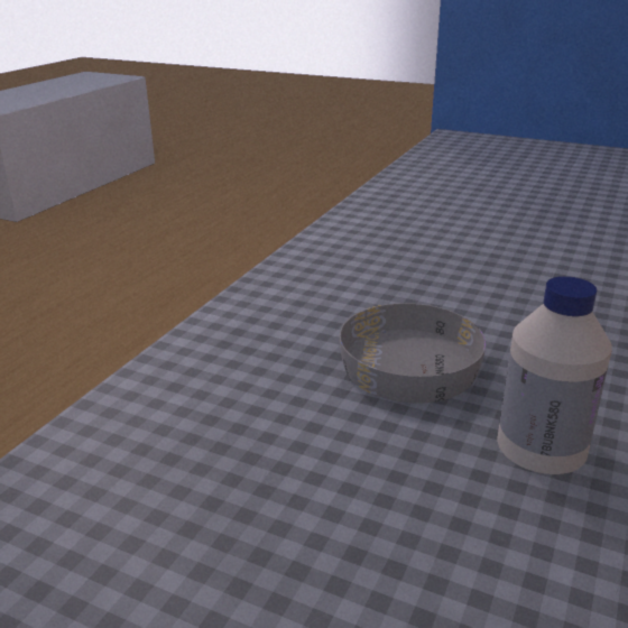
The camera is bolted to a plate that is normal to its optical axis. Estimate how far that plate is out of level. About 62 degrees.
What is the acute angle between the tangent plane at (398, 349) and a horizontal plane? About 0 degrees.
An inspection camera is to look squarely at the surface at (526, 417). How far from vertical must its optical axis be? About 90 degrees.
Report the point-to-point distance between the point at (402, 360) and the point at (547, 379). About 7 inches.
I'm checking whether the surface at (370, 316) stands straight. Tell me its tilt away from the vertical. About 6 degrees.
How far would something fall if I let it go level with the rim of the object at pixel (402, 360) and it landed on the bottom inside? About 1 inch.
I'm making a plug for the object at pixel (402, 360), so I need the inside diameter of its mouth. About 5 inches.
